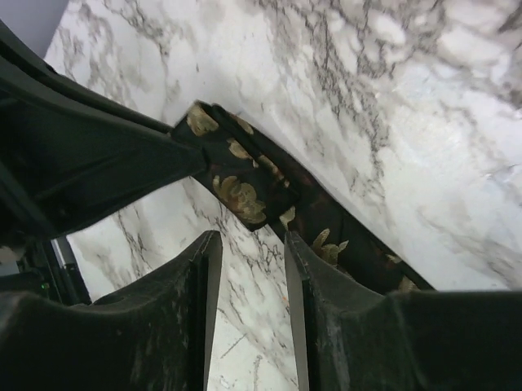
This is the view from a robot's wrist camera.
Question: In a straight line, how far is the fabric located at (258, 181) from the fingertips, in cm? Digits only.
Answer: 3.7

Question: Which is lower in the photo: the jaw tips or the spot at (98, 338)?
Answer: the spot at (98, 338)

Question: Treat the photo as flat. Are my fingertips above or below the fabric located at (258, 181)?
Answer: below

